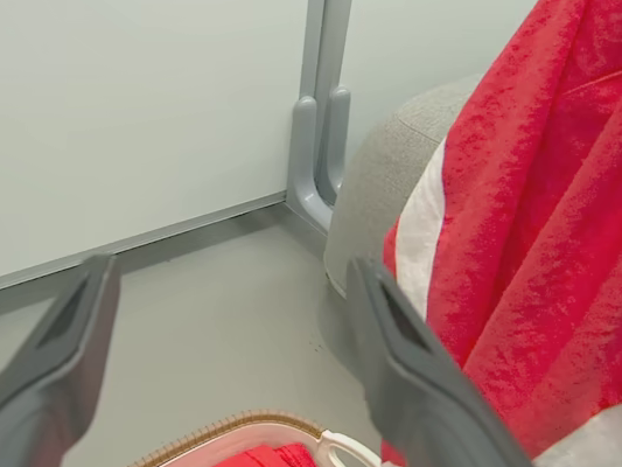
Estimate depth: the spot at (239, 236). 0.988 m
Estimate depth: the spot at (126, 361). 0.723 m
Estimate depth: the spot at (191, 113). 0.784 m
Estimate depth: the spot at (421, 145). 0.597 m
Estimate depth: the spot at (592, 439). 0.225 m
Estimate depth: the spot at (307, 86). 0.894 m
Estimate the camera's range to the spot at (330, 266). 0.708 m
